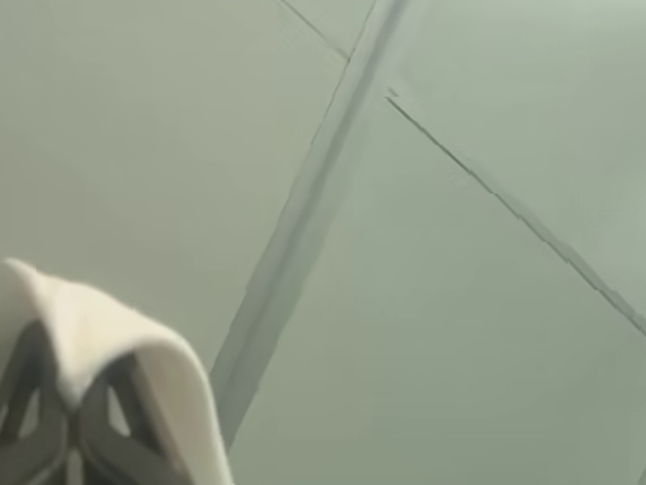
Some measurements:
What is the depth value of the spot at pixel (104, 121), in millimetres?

Somewhere near 636 mm.

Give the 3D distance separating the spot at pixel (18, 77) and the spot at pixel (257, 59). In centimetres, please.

Looks like 25.2 cm.

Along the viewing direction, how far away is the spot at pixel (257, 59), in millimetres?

Close to 746 mm.

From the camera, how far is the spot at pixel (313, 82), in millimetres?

It's roughly 802 mm from the lens.

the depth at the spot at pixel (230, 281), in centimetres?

I'd estimate 74.9 cm.

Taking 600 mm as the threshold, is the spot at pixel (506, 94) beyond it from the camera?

Yes

